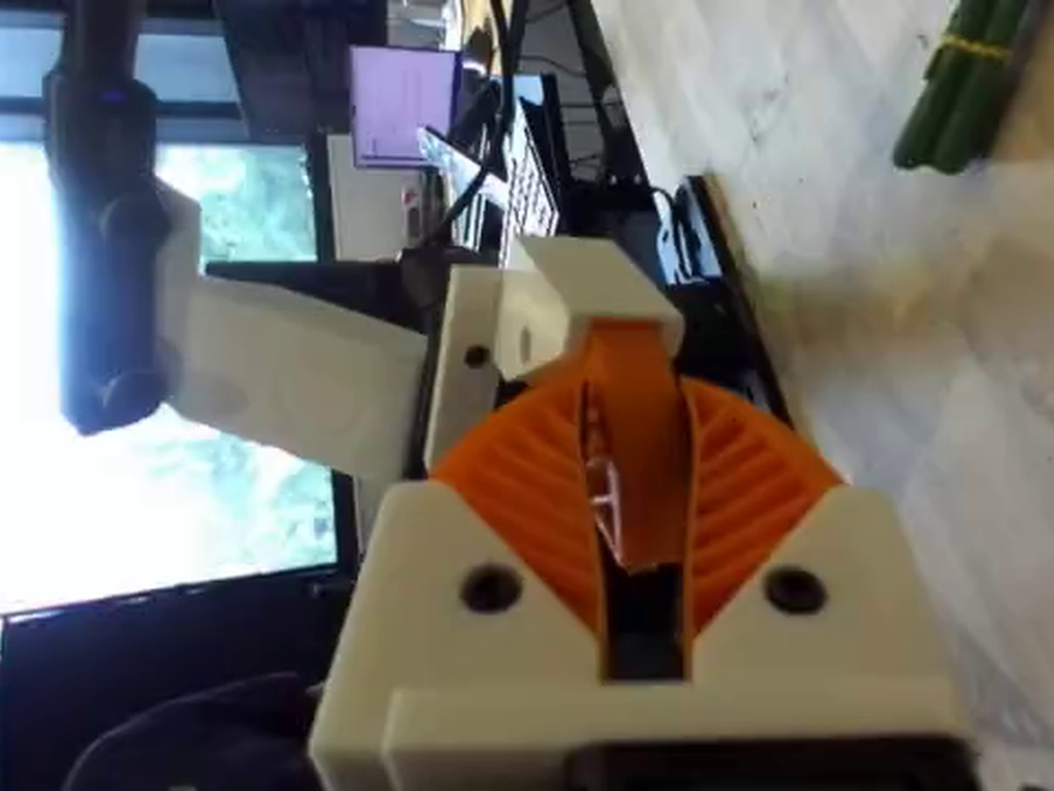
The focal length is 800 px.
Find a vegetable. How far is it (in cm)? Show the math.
Pixel: (973, 88)
Opposite edges: (928, 67), (1012, 101)
Size in the image = √((1012 − 928)² + (101 − 67)²) = 91 px
True size ≈ 3.0 cm
Distance from the camera = focal length × true size / size in the image = 800 × 3.0 / 91 = 26.4 cm
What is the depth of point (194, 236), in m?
0.271
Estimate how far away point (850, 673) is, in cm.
9.8
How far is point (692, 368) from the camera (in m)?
0.443
